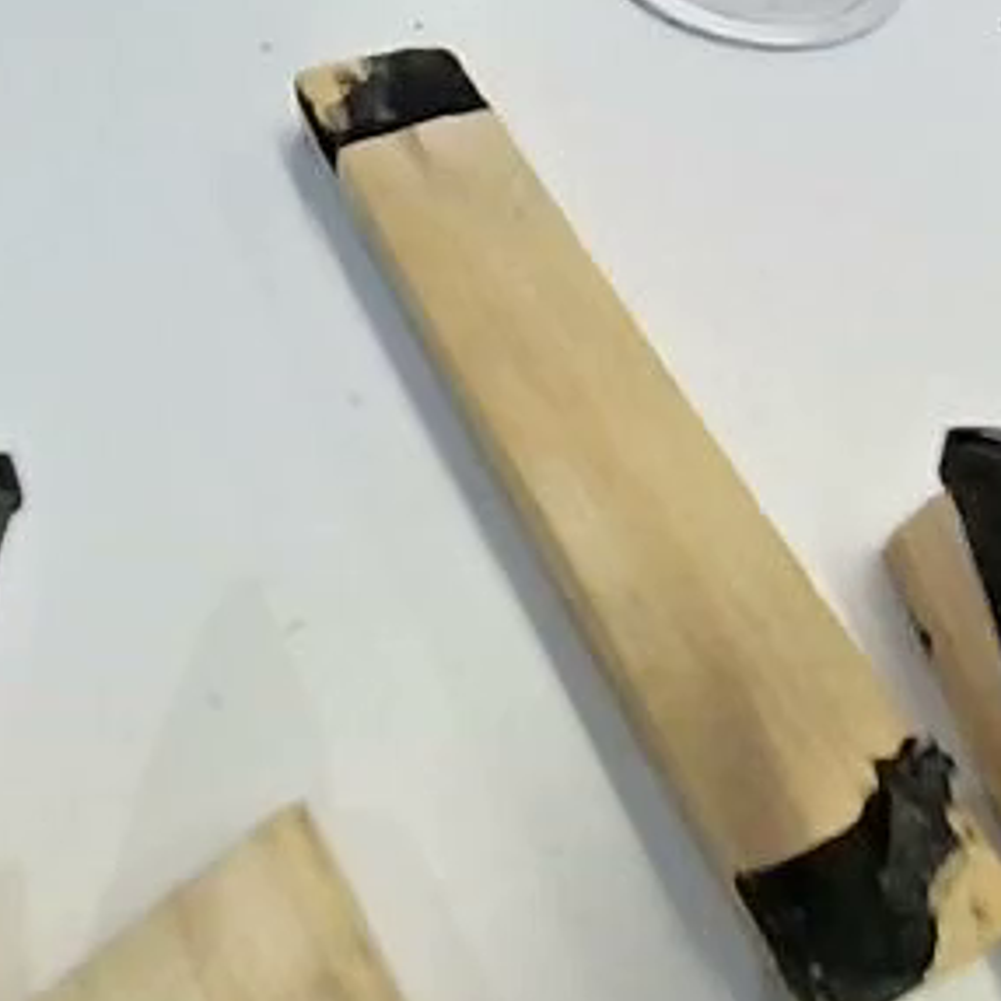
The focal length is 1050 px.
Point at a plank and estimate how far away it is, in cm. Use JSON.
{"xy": [768, 722], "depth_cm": 12.6}
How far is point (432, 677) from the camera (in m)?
0.142
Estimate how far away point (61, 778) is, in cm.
13.1
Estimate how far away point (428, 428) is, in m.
0.162
